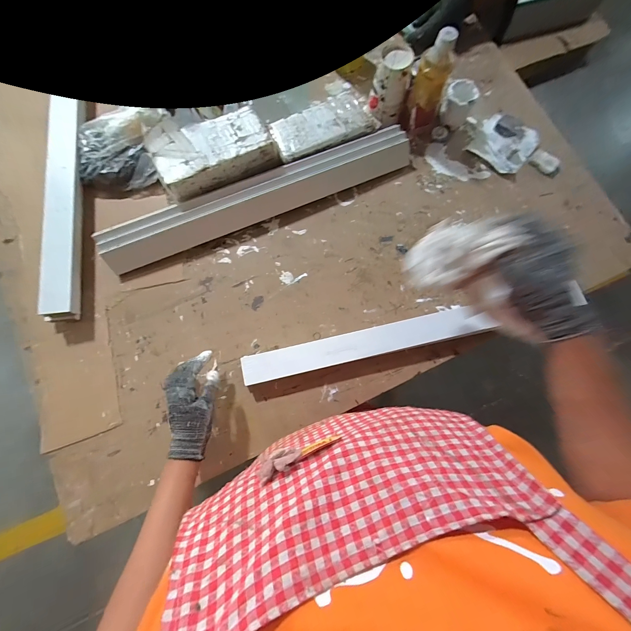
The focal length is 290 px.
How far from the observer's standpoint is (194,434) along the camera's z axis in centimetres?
42.0

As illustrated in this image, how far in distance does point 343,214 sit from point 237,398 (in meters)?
0.43

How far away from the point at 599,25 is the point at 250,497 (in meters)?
2.77

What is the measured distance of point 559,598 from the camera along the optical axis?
13.5 centimetres

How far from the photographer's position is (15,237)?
0.59 meters

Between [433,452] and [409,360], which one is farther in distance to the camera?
[409,360]

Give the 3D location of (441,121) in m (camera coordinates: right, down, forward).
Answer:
(0.287, -0.444, 0.662)

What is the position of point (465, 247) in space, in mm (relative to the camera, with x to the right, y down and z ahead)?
(172, -78, 332)

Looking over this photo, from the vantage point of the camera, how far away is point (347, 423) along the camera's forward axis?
26.1 cm

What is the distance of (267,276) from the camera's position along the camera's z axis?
0.59 meters

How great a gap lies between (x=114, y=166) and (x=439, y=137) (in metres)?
0.70

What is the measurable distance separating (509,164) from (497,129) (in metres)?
0.09

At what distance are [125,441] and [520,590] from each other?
585 millimetres

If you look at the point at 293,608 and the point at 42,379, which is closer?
the point at 293,608

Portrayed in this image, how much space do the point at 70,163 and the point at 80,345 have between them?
37.2 cm

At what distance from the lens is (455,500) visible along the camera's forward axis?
17.0 cm

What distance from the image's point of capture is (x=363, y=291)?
584mm

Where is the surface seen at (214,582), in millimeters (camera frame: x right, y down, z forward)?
(-55, 147, 159)

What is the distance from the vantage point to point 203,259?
1.964 ft

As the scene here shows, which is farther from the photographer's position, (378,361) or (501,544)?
(378,361)

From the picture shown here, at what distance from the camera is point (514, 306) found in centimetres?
34.5

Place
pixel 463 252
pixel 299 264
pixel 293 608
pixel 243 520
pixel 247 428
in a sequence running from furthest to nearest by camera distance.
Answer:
pixel 299 264 → pixel 247 428 → pixel 463 252 → pixel 243 520 → pixel 293 608

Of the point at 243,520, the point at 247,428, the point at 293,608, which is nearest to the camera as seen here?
the point at 293,608
